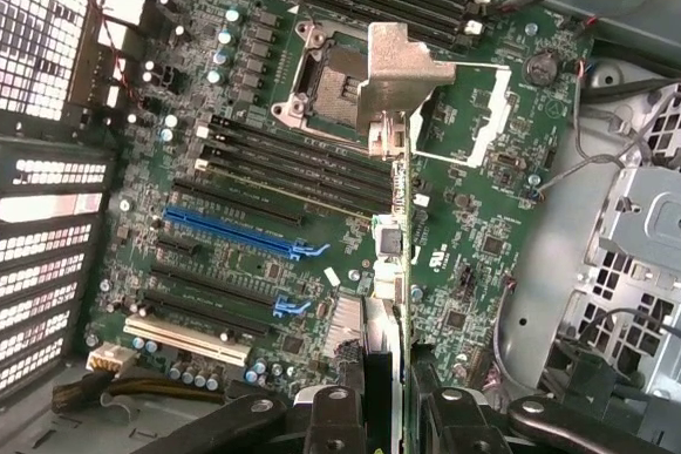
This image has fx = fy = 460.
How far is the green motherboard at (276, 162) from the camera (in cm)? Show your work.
Actual span ≈ 28.6 cm
Endpoints: (129, 124), (530, 229)
Span in pixels = √((530 − 129)² + (229 − 124)²) = 415 px
Distance = focal length × actual span ÷ span in pixels = 460 × 28.6 ÷ 415 = 31.7 cm
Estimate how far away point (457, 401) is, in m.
0.104
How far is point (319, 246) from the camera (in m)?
0.320
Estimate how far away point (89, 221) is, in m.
0.303
